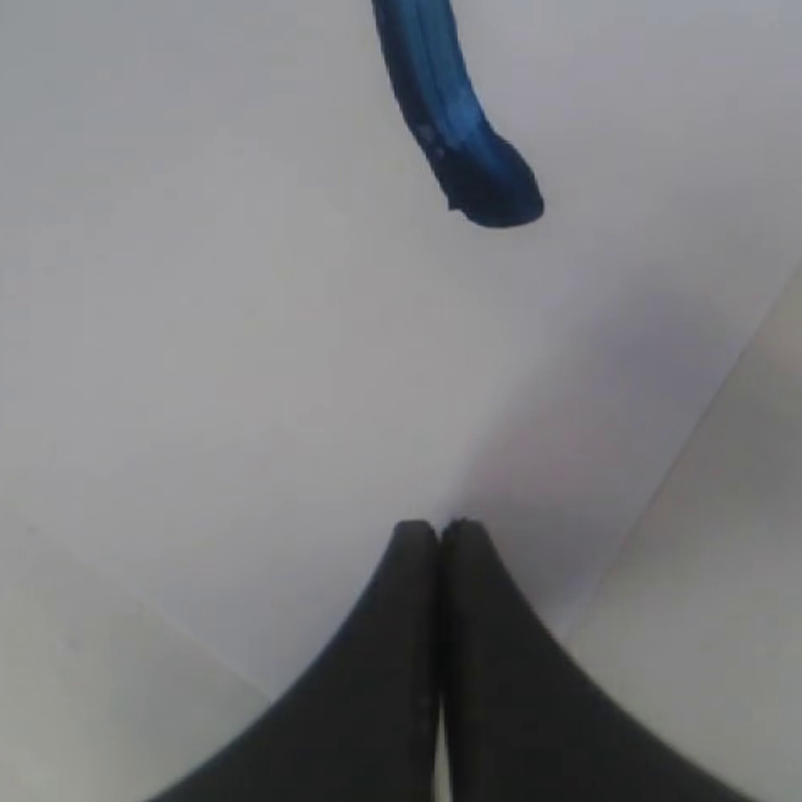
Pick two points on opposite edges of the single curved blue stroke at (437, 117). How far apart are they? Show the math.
Actual size ≈ 1.3 cm
Opposite edges: (410, 131), (476, 99)
Size in pixels = √((476 − 410)² + (131 − 99)²) = 73 px
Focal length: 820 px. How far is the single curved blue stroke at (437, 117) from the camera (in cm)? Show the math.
Depth = focal length × actual size ÷ size in pixels = 820 × 1.3 ÷ 73 = 14.6 cm
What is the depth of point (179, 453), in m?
0.137
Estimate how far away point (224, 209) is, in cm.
14.8
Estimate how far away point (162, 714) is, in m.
0.127
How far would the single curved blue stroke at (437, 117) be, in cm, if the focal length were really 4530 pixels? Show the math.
Depth = focal length × actual size ÷ size in pixels = 4530 × 1.3 ÷ 73 = 80.7 cm
